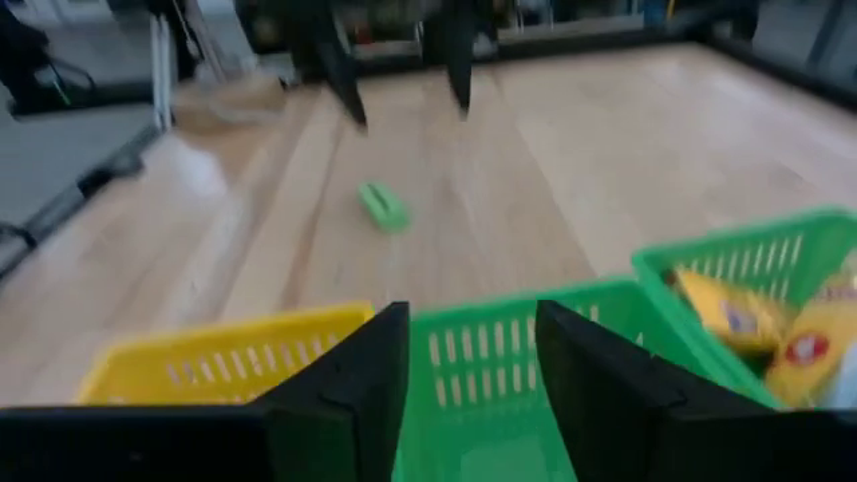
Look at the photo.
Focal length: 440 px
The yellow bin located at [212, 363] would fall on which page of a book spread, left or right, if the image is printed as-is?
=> left
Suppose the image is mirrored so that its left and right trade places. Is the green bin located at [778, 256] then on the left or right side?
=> left
